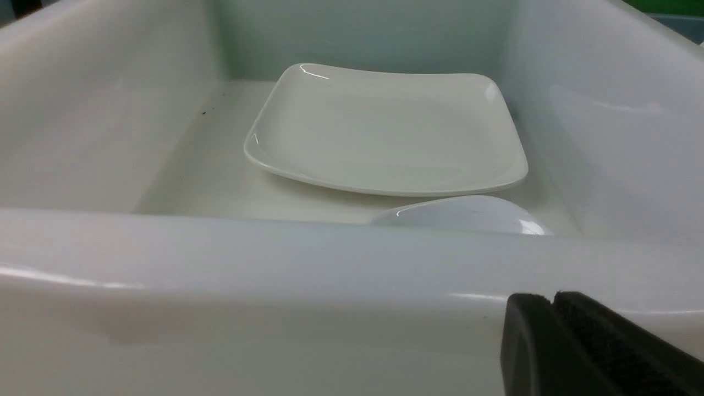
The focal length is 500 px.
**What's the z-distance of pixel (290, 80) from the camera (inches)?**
21.1

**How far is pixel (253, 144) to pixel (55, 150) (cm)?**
16.4

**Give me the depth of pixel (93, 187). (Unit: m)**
0.331

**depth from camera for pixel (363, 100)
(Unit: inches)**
20.2

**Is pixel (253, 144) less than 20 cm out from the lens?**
no

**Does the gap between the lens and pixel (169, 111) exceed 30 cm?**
yes

